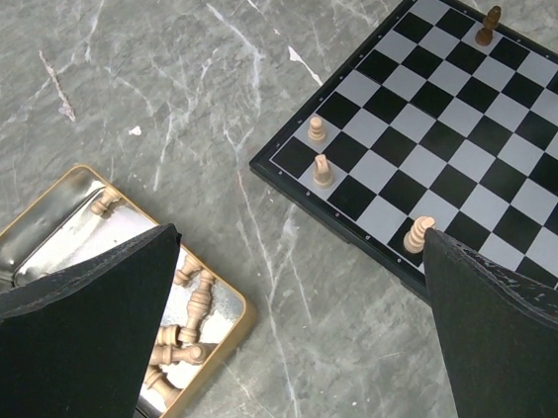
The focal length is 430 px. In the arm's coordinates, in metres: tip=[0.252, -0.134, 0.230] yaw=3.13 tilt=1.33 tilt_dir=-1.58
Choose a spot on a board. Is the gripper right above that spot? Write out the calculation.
Board: pixel (461, 144)
Where the gripper would land: (313, 322)
Gap right in the image ≈ 0.133 m
Gap up in the image ≈ 0.154 m
Image right, in the arm's axes = (cos(yaw), sin(yaw)) = (cos(3.13), sin(3.13)) = (-1.000, 0.012)
Image up, in the arm's axes = (-sin(yaw), cos(yaw)) = (-0.012, -1.000)
Move = gap right × image right + gap up × image up = 0.133 × (-1.000, 0.012) + 0.154 × (-0.012, -1.000) = (-0.135, -0.152) m
Target = tip + move = (0.252, -0.134) + (-0.135, -0.152) = (0.117, -0.286) m
Distance to move = √((-0.135)² + (-0.152)²) = 0.203 m
Lined up (within 0.02 m)? 0.203 ≥ 0.02, so no
